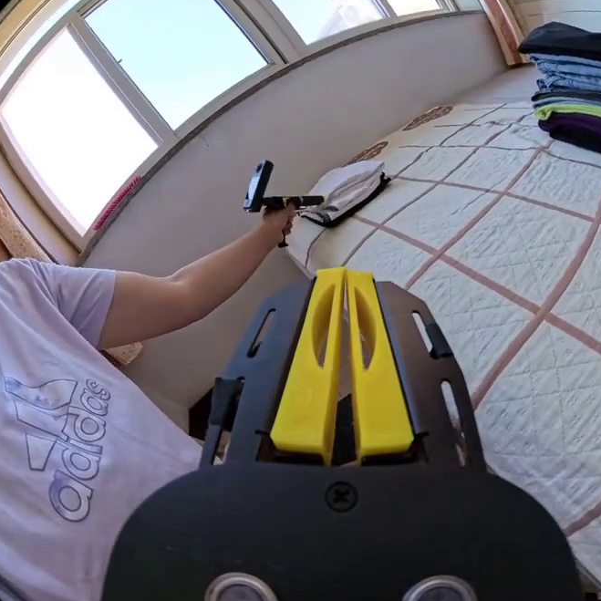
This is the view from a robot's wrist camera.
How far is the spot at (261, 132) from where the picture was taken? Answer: 94.5 centimetres.
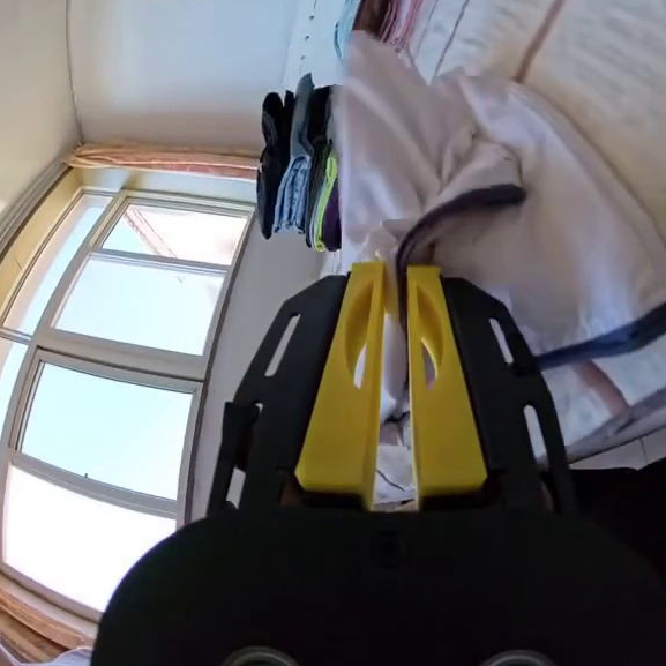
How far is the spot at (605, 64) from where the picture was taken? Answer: 6.7 centimetres.
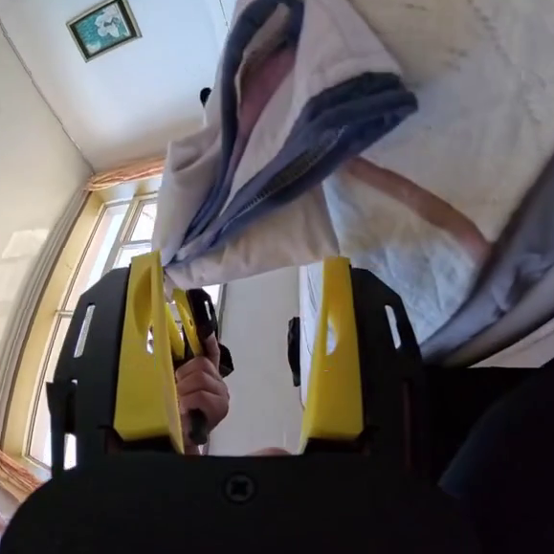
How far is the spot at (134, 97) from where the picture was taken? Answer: 187.4 centimetres.
